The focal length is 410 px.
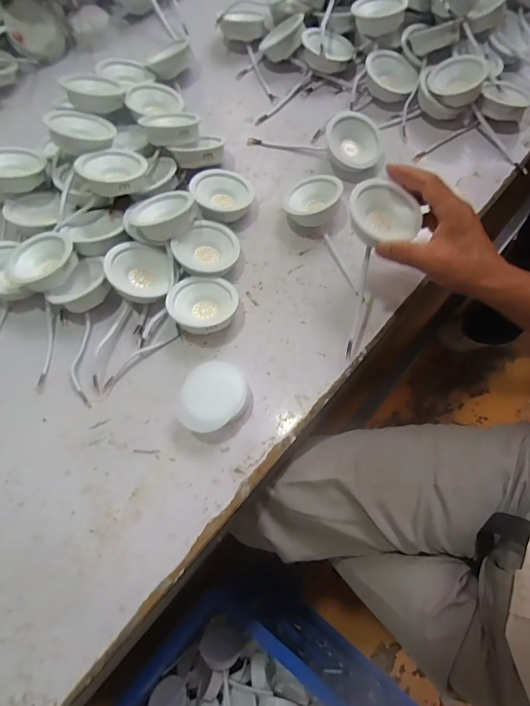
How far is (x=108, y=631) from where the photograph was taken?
1.236 ft

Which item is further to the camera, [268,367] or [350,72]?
[350,72]

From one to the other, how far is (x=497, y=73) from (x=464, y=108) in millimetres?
85

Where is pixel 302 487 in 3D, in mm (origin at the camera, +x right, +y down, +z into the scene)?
(43, 142, 417)

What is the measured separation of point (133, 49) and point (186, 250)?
1.376ft

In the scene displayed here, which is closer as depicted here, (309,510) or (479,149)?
(309,510)

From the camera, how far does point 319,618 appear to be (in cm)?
95.7

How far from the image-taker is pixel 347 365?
0.421 m

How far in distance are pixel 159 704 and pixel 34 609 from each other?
49.8 cm

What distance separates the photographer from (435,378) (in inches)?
43.44

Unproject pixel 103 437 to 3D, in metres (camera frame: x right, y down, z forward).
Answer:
(-0.157, 0.090, 0.449)

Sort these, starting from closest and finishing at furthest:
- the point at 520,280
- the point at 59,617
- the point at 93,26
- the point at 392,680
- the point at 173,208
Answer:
the point at 520,280 < the point at 59,617 < the point at 173,208 < the point at 93,26 < the point at 392,680

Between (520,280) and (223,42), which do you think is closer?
(520,280)

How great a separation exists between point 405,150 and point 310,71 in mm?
184

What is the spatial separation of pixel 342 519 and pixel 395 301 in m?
0.242

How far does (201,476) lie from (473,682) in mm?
331

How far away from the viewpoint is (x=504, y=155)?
49.5cm

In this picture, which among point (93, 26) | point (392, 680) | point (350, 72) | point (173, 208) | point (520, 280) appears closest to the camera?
point (520, 280)

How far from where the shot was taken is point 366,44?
0.565 metres

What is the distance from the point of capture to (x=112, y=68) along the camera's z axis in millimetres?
611

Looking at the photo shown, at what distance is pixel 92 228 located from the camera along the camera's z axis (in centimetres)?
53.1

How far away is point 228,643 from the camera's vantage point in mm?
700

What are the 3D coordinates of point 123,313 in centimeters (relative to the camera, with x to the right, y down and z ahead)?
(-15.0, -4.1, 49.8)
